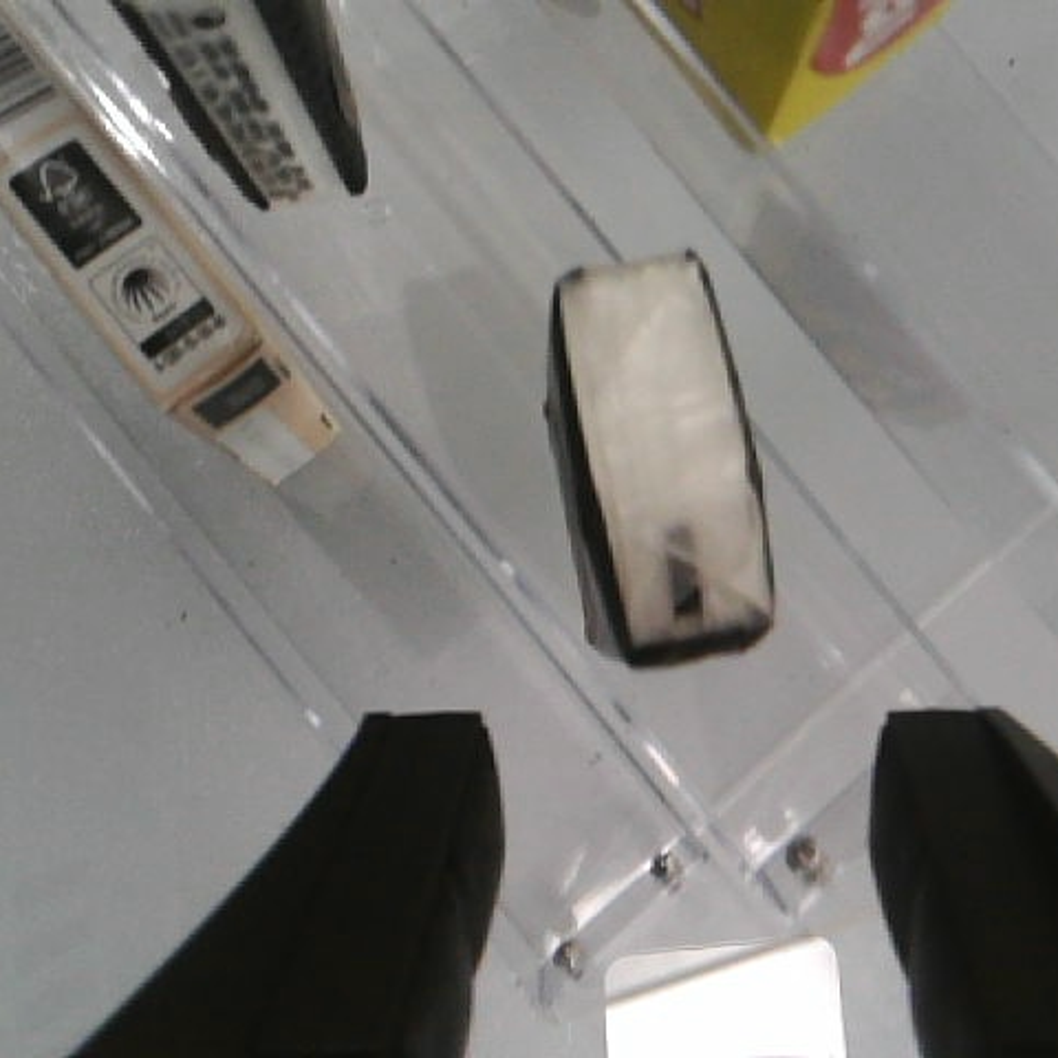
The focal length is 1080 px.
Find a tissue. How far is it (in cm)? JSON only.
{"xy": [657, 463], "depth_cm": 15.1}
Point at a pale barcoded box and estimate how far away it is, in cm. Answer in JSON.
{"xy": [150, 274], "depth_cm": 20.8}
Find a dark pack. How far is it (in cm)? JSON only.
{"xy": [261, 91], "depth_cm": 18.2}
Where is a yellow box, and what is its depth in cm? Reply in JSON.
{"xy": [812, 54], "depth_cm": 14.6}
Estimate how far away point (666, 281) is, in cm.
15.5
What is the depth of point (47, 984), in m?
0.27
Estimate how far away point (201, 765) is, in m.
0.28
